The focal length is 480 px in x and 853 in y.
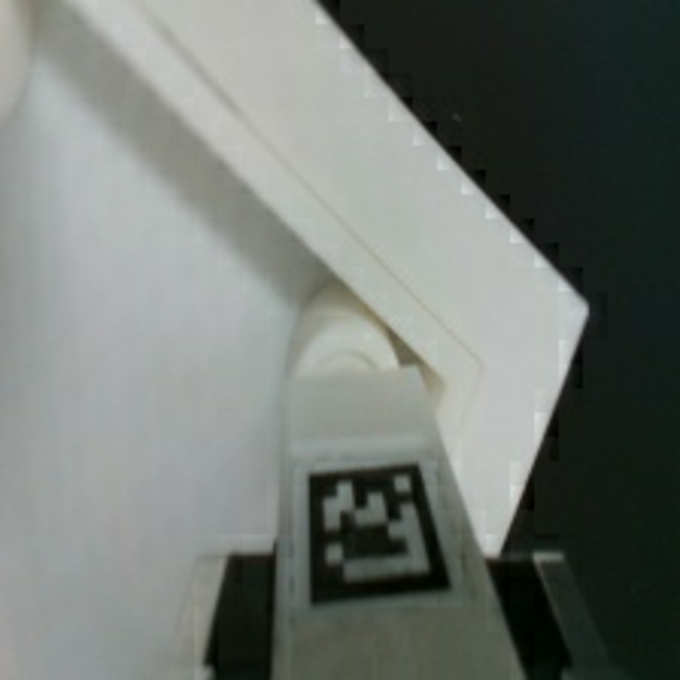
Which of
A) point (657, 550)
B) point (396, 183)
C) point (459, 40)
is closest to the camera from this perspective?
point (396, 183)

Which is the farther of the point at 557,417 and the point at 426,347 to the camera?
the point at 557,417

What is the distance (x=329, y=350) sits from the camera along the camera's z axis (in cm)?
12.4

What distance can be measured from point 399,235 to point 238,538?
7.9 centimetres

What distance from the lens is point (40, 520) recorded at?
150 millimetres

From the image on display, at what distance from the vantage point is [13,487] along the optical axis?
0.484 ft

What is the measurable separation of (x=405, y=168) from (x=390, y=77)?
31 millimetres

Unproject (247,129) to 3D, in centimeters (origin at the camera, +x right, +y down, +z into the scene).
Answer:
(-2.3, -2.7, 11.1)

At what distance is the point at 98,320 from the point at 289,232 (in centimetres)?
5.8

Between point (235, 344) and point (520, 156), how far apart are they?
0.301 feet

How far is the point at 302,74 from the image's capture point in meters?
0.110

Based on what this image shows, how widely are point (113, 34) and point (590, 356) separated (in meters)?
0.145

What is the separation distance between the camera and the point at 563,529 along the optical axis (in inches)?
6.42

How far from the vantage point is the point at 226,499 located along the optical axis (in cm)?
15.3

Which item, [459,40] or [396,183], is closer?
[396,183]

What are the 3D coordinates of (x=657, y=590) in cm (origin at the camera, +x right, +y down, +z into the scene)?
(11.0, 5.1, 16.9)

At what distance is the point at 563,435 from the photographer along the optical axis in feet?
0.519

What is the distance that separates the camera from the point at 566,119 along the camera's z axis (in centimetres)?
14.4

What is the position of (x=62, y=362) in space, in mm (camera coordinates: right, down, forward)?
(-84, 5, 143)

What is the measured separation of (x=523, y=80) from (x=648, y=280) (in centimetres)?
5.6

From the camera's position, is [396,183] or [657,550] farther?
[657,550]

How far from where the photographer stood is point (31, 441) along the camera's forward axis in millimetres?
146

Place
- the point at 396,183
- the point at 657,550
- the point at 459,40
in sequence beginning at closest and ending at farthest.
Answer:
the point at 396,183 → the point at 459,40 → the point at 657,550
